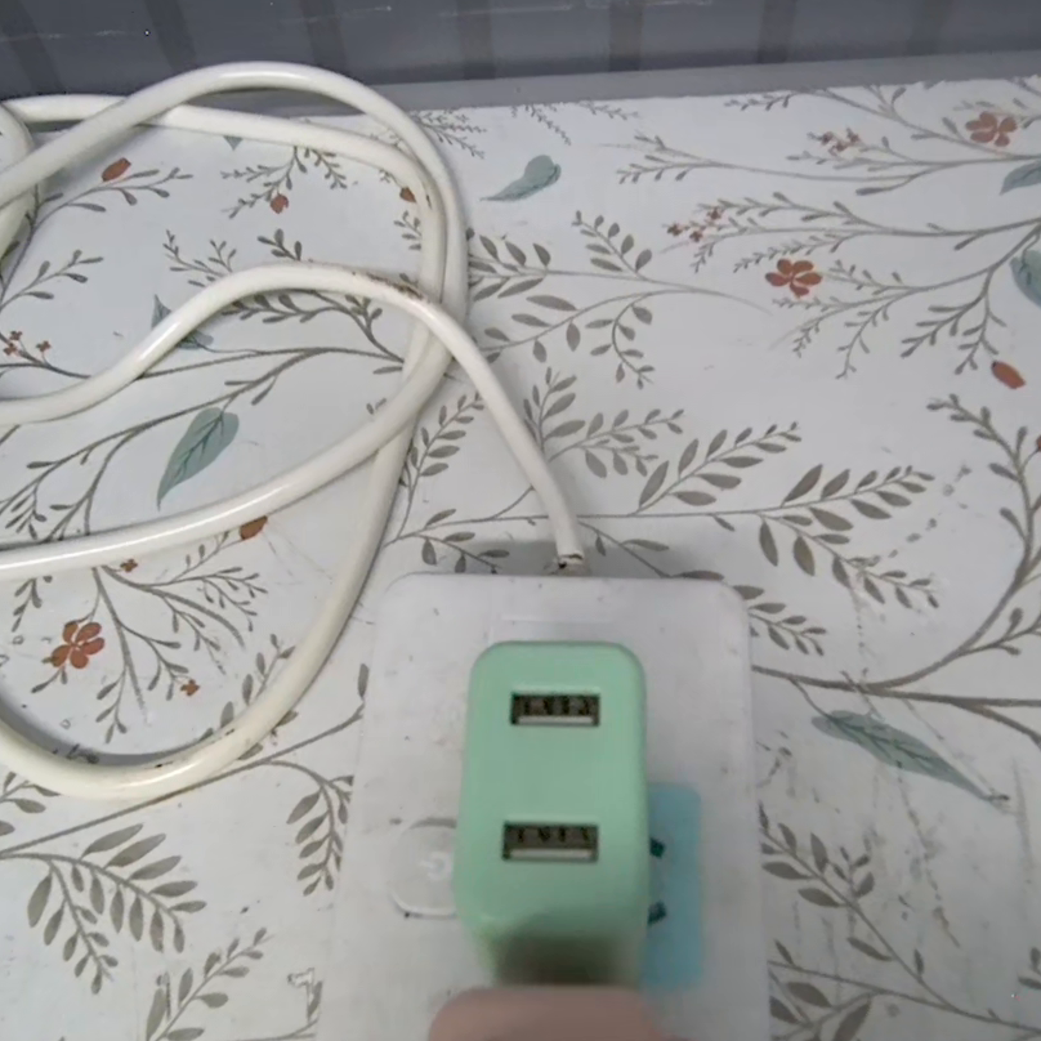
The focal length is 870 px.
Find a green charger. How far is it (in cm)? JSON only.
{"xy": [548, 885], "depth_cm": 11.1}
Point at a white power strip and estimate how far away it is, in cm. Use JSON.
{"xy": [402, 955], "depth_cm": 15.3}
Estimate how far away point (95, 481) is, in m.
0.24
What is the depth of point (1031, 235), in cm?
26.3
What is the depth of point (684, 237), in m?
0.27
